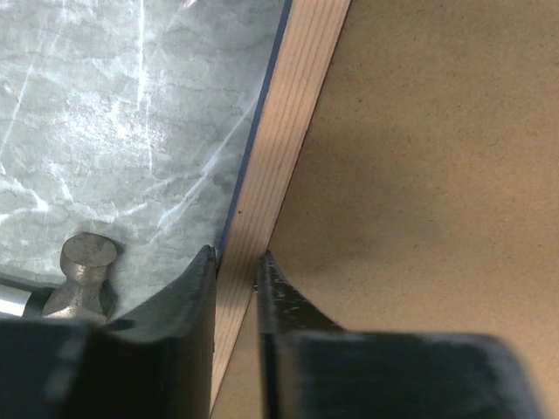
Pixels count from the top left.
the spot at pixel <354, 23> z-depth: 11.6 centimeters.
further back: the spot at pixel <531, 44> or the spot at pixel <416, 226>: The spot at pixel <416, 226>.
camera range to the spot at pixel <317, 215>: 14.7 centimeters.
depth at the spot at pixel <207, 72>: 12.4 centimeters.
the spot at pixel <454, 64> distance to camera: 12.5 centimeters.
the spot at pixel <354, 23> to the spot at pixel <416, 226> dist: 8.0 centimeters.
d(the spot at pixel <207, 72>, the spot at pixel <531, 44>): 10.4 centimeters.
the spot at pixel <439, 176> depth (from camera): 14.3 centimeters.
